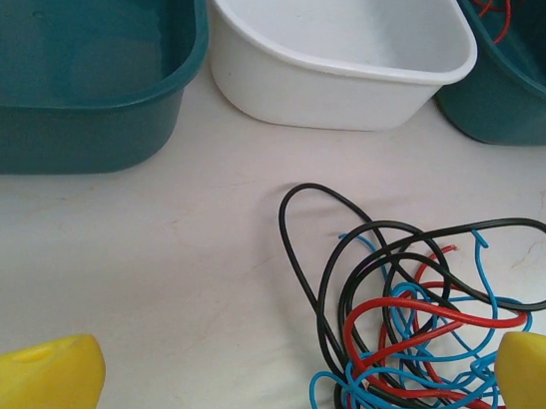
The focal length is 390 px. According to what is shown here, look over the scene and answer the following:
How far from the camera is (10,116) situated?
137 mm

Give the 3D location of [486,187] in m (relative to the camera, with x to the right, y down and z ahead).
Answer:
(0.151, -0.012, 0.270)

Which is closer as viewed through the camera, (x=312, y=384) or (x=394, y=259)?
(x=312, y=384)

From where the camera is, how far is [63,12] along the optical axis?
23.7 centimetres

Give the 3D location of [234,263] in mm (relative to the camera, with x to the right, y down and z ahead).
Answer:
(-19, 29, 193)

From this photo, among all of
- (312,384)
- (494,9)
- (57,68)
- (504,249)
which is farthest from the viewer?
(494,9)

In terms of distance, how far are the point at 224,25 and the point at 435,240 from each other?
0.556 feet

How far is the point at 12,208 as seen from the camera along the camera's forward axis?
178 mm

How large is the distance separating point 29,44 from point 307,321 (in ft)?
0.689

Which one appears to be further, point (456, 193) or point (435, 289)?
point (456, 193)

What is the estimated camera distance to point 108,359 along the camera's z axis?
159 mm

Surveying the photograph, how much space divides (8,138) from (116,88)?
8.2cm

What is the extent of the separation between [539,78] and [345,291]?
31.0 centimetres

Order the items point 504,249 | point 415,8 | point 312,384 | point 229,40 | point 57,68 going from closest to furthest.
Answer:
point 312,384, point 229,40, point 57,68, point 504,249, point 415,8

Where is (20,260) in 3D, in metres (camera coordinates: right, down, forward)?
(-0.106, 0.024, 0.168)

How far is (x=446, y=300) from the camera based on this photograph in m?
0.189

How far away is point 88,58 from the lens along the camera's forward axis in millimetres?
225

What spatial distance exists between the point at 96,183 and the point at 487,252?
0.230 meters

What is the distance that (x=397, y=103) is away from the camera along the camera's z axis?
224mm

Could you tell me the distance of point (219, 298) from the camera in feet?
0.600

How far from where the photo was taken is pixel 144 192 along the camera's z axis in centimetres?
19.8

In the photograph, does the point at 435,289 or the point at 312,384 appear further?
the point at 435,289

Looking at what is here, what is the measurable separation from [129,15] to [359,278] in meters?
0.212
